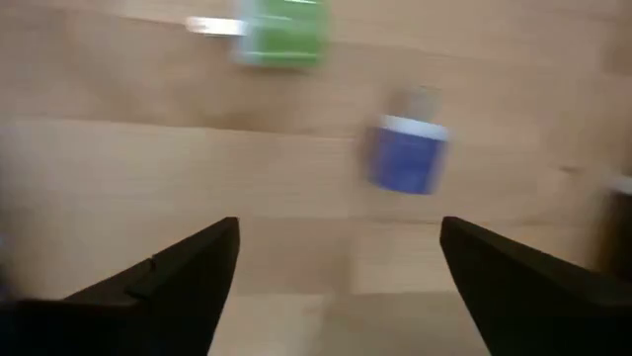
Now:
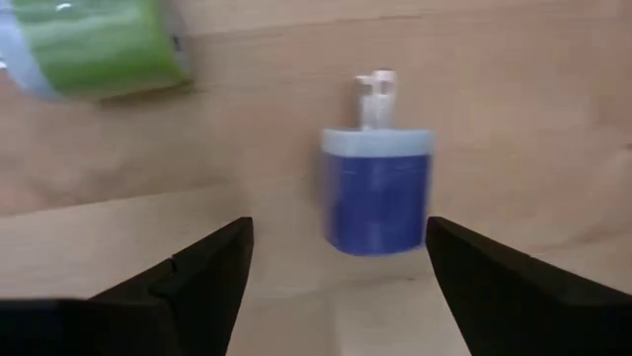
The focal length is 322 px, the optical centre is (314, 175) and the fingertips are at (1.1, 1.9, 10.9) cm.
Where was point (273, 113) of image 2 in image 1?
[347, 97]
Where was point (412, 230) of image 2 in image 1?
[421, 183]
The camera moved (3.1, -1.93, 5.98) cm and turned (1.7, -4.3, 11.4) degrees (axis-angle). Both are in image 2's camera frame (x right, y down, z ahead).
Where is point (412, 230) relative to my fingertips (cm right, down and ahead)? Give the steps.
Same point in image 1: (421, 183)
Lens distortion: small
Without the rotation = (421, 183) rotated by (-1.7, 4.3, -11.4) degrees = (449, 168)
Parallax in y = 168 - 230 = -62 px
Pixels from centre = 168 - 175 = -7 px
Depth = (focal length * move down - pixels from centre * move ahead) / parallax = (322 * (-1.93) - (-7) * 5.98) / (-62) = (-621.46 - (-41.86)) / (-62) = -579.6 / (-62) = 9.3 cm
Right of the camera = (x - centre x) * depth / focal length = (412 - 314) * 9.3 / 322 = 2.8 cm
Down from the camera = (y - centre y) * depth / focal length = (230 - 175) * 9.3 / 322 = 1.6 cm
Offset = (right, down, depth) - fingertips = (2.8, 1.6, 9.3) - (1.1, 1.9, 10.9) = (1.7, -0.3, -1.6) cm
Would the fingertips close on that exact spot? yes
